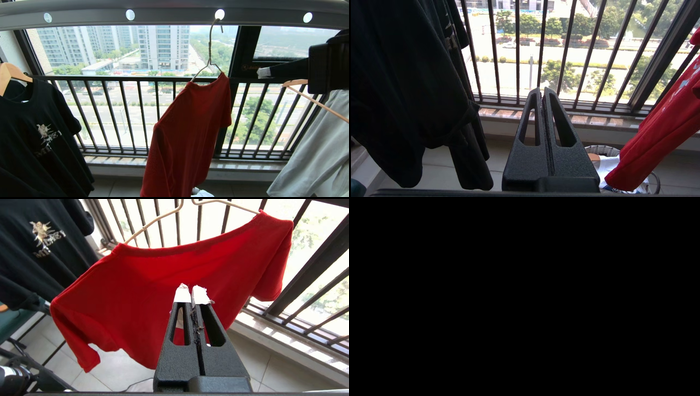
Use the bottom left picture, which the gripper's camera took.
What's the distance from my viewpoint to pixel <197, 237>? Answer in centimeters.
Roughly 97.1 centimeters from the viewpoint.
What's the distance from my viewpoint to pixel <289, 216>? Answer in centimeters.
Roughly 64.2 centimeters from the viewpoint.
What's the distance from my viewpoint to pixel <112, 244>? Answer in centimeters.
Roughly 162.0 centimeters from the viewpoint.
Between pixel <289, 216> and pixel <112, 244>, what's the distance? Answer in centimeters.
I get 141.6 centimeters.
